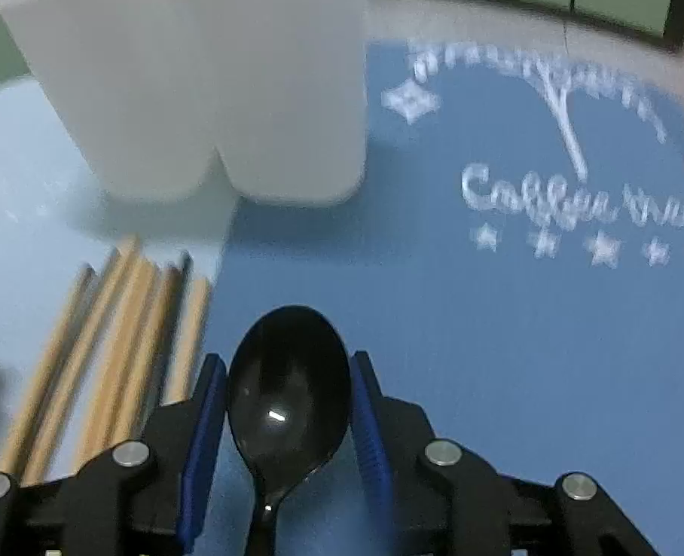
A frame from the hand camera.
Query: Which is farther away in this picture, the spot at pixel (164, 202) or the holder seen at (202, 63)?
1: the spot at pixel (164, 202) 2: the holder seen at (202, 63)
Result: 1
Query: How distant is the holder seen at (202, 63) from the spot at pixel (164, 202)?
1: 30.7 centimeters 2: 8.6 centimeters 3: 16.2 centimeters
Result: 2
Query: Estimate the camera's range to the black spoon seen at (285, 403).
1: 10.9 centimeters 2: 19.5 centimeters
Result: 1
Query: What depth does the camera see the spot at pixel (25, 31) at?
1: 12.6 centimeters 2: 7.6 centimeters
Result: 1
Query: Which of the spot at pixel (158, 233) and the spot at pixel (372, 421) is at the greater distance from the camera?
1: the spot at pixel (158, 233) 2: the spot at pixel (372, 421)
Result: 1
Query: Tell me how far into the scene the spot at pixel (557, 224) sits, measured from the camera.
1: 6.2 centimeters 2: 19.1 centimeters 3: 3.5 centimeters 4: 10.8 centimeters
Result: 2
